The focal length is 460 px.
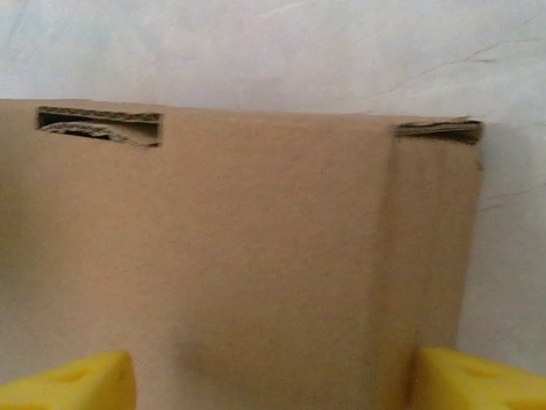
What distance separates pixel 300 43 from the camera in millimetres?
136

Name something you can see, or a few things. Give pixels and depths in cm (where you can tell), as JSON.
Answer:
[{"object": "smaller notch", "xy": [439, 131]}, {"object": "box", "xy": [201, 270], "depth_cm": 9.2}]

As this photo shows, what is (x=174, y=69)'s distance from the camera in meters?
0.172

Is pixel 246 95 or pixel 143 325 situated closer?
pixel 143 325

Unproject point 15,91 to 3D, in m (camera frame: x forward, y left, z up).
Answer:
(0.262, 0.150, 0.067)

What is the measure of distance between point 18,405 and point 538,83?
117 mm

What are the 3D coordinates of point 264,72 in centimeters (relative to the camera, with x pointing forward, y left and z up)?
(14.6, 0.3, 4.2)

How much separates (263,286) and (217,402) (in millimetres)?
29

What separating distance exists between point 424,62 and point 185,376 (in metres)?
0.094

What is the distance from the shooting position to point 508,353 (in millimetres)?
108

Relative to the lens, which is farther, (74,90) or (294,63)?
(74,90)

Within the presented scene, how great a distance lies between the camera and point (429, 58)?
113mm

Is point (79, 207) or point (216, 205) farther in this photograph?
point (79, 207)

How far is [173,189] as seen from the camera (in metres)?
0.094

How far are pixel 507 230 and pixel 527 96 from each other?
0.099 feet

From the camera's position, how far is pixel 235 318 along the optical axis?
8.9 centimetres

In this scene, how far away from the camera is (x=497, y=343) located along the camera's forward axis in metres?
0.109

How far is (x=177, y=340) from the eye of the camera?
99 millimetres
